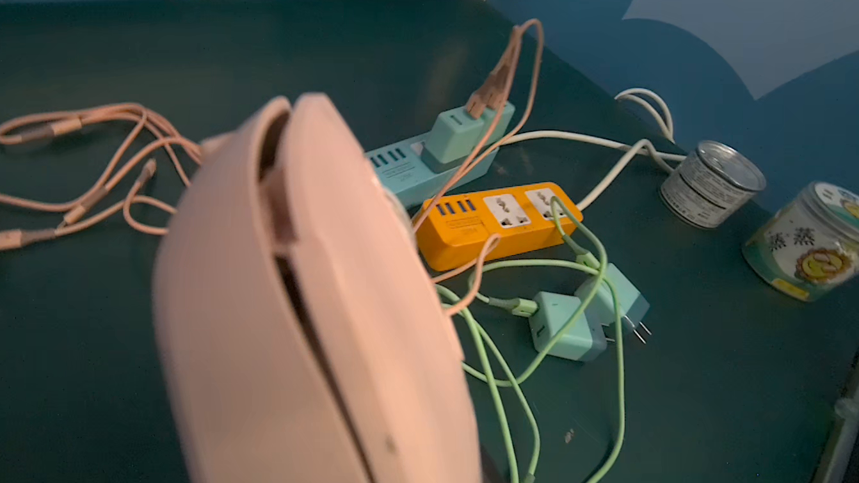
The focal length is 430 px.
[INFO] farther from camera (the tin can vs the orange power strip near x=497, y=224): The tin can
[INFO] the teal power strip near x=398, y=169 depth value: 35.6 cm
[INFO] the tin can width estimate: 9.1 cm
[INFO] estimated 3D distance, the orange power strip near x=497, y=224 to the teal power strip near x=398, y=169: 9.0 cm
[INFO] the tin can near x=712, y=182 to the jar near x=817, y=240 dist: 9.4 cm
